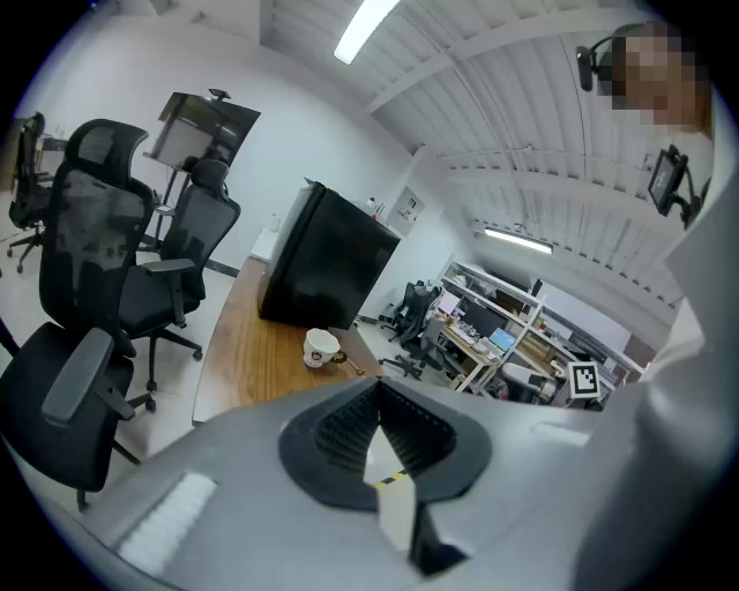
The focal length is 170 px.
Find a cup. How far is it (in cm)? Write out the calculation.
Location: (316, 353)
Edge pixels: (304, 348), (340, 348)
Size in pixels = 340 − 304 = 36 px
Physical size ≈ 10.6 cm
Depth = focal length × physical size ÷ size in pixels = 170 × 10.6 ÷ 36 = 50.1 cm
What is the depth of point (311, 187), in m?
0.467
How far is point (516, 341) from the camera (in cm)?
215.7
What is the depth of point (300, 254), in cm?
51.6
